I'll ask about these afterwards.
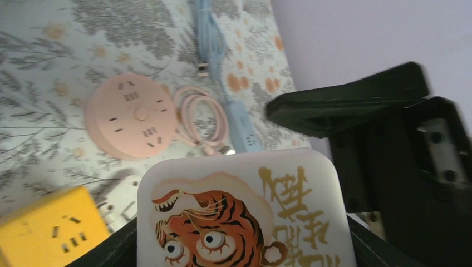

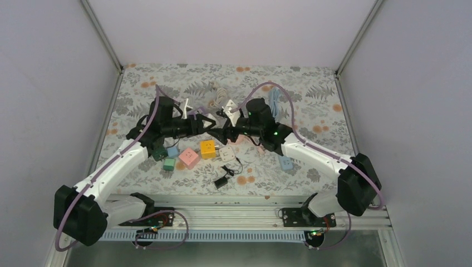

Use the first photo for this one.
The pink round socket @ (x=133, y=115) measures 0.106 metres across.
